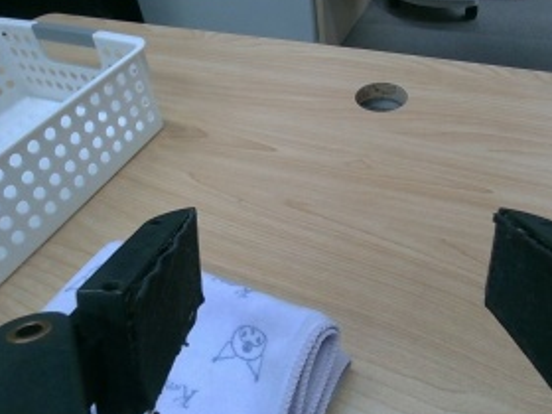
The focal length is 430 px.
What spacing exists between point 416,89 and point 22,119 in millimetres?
400

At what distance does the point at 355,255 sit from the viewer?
0.283 metres

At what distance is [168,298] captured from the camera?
0.265 ft

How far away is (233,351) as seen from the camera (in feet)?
0.724

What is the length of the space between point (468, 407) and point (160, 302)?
0.196 meters

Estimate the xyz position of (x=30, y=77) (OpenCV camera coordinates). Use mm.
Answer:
(-257, -136, 468)

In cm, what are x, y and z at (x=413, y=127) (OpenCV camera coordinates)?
(11.9, -6.9, 36.5)

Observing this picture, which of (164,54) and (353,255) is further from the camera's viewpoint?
(164,54)

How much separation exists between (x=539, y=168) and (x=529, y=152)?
0.018 m

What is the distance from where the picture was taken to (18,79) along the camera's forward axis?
1.559 ft

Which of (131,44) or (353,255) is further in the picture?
(131,44)

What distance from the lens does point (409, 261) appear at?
0.273 metres

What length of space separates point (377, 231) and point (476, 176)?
0.094m

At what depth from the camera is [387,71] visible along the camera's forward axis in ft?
1.414

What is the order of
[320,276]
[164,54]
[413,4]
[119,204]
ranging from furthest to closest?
[413,4]
[164,54]
[119,204]
[320,276]

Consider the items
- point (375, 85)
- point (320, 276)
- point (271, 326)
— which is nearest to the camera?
point (271, 326)

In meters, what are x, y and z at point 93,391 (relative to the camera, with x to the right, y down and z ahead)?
(-0.029, 0.029, 0.070)

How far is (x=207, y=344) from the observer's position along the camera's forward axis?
226 mm

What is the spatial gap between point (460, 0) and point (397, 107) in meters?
1.544

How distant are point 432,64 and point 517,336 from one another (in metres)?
0.405

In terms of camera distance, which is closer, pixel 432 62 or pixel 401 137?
pixel 401 137

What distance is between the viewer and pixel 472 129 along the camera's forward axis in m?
0.353

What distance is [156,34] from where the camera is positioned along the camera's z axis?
567mm
